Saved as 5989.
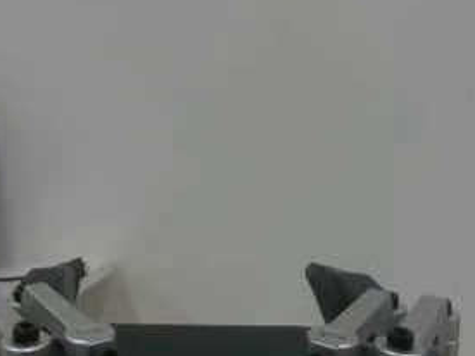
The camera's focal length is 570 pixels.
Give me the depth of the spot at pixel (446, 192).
Along the camera's viewing axis, the spot at pixel (446, 192) is 62.8 cm out.
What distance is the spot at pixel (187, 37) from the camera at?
The camera is separated from the spot at pixel (187, 37) by 67.2 cm.
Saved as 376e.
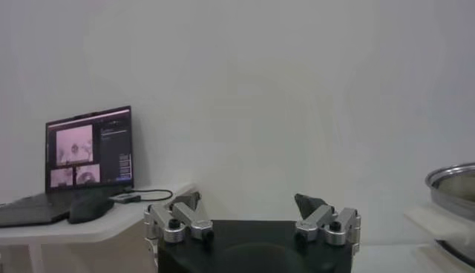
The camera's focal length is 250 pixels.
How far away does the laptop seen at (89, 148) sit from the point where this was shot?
The picture puts the laptop seen at (89, 148) at a depth of 75.5 cm.
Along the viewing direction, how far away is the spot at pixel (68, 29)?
The spot at pixel (68, 29) lies at roughly 81.9 cm from the camera.
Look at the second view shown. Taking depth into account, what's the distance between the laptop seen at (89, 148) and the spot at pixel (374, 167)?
The laptop seen at (89, 148) and the spot at pixel (374, 167) are 81.3 cm apart.
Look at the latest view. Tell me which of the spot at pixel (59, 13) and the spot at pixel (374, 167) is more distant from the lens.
Measured from the camera, the farther of the spot at pixel (59, 13) and the spot at pixel (374, 167) is the spot at pixel (59, 13).
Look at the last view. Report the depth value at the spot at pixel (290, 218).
From where the picture was taken, the spot at pixel (290, 218) is about 64.0 cm away.
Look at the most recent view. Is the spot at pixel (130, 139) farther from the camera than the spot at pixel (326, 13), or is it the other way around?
Comparing the spot at pixel (130, 139) with the spot at pixel (326, 13), the object at greater depth is the spot at pixel (130, 139).
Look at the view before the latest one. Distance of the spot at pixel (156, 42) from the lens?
The estimated depth of the spot at pixel (156, 42) from the camera is 67.9 cm.
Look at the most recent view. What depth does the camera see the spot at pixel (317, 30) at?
The camera is separated from the spot at pixel (317, 30) by 63.0 cm.
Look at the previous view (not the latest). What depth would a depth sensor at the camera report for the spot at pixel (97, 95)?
The camera sees the spot at pixel (97, 95) at a depth of 69.3 cm.
